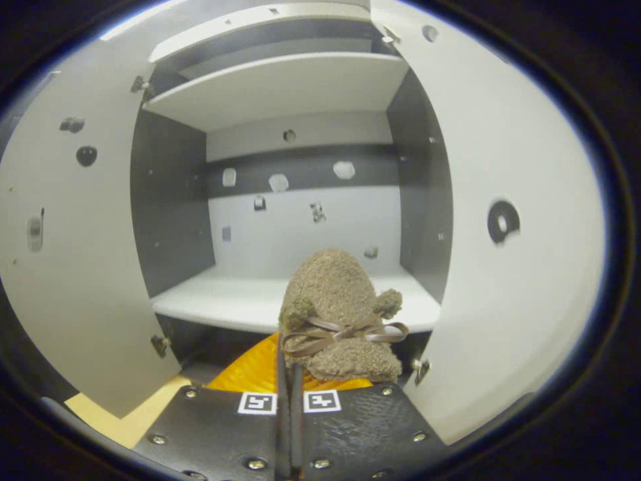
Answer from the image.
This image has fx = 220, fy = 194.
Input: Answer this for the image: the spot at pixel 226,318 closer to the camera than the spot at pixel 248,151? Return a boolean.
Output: true
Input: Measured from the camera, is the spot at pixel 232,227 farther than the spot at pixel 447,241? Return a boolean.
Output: true
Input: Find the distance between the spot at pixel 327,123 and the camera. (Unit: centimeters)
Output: 45.3 centimetres
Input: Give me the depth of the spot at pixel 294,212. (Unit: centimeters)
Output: 50.9 centimetres
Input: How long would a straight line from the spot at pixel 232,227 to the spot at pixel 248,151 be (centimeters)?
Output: 22.8 centimetres
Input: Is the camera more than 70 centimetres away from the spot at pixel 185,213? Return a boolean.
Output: false
